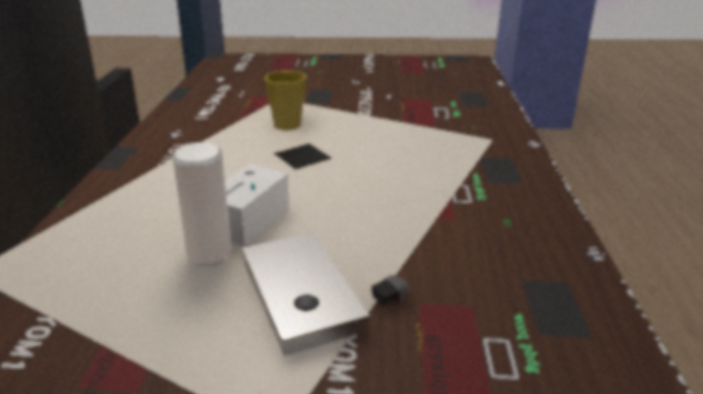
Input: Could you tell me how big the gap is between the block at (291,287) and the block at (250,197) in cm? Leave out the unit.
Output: 3.1
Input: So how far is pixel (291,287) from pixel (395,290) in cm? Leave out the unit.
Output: 10.6
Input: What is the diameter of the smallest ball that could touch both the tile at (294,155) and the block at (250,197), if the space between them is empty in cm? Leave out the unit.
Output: 9.7
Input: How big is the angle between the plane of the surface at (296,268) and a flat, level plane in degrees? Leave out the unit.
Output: 0
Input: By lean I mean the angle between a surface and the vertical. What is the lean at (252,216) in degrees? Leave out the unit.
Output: 0
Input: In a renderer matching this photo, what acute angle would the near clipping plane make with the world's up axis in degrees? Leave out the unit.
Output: 30
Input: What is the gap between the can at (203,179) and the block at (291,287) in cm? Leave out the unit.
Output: 1.9
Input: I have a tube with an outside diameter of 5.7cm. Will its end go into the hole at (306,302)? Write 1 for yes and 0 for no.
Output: 0
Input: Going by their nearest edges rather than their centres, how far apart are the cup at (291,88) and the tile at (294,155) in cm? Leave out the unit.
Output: 6.6
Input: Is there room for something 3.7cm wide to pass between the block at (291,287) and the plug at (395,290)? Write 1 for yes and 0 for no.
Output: 0
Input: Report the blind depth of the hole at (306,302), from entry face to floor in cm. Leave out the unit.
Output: 1.7
